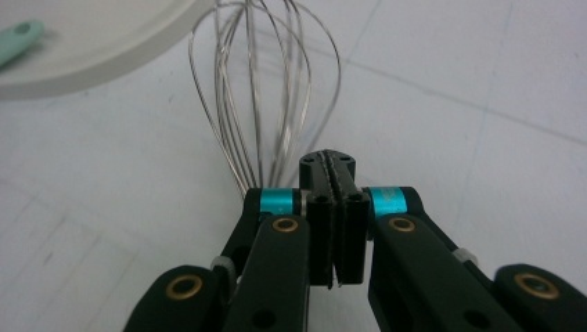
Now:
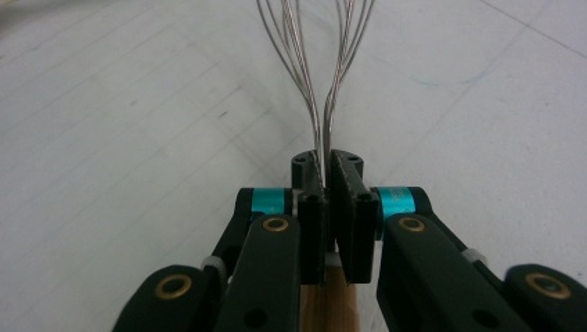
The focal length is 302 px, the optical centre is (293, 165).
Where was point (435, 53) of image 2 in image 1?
[264, 117]
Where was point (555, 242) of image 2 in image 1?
hidden
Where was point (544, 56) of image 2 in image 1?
[368, 90]
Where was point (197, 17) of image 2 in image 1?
[5, 146]
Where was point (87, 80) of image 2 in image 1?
out of view
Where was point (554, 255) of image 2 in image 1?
hidden
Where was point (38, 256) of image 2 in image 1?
out of view
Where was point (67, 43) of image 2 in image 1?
out of view
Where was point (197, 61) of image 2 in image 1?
[10, 202]
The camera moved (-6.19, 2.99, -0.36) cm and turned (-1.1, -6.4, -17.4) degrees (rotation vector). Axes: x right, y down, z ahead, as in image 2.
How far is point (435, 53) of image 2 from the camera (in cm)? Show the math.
Match in image 1: (264, 117)
Lens distortion: small
Corrected for the turn = (264, 117) rotated by (1.1, 6.4, 17.4) degrees = (314, 110)
Shift in x = 314 - 435 = -121 px
Pixels from centre = 314 - 293 = 21 px
Depth = (focal length * move right - pixels from centre * move ahead) / shift = (302 * (-6.19) - 21 * (-0.36)) / (-121) = (-1869.38 - (-7.56)) / (-121) = -1861.82 / (-121) = 15.4 cm
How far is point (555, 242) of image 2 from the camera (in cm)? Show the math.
Match in image 1: hidden, so can't triangulate
Estimated depth ~ 11.5 cm
